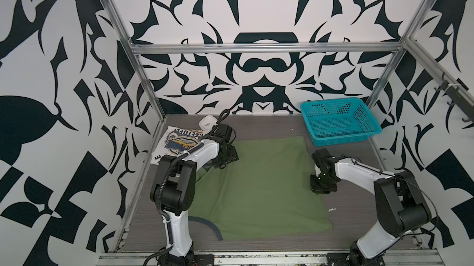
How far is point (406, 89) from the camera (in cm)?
94.4
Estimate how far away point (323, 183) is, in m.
0.803
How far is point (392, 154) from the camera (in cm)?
102.7
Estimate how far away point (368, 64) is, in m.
1.036
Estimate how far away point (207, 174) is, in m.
0.965
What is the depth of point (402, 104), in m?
0.966
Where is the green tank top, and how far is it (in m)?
(271, 189), 0.945 m
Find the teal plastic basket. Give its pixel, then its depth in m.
(345, 120), 1.217 m
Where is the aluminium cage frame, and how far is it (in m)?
(138, 49), 0.953 m
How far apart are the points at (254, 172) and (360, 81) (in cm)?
73.2
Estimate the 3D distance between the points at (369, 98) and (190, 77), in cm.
97.4
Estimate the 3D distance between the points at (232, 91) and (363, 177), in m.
0.789
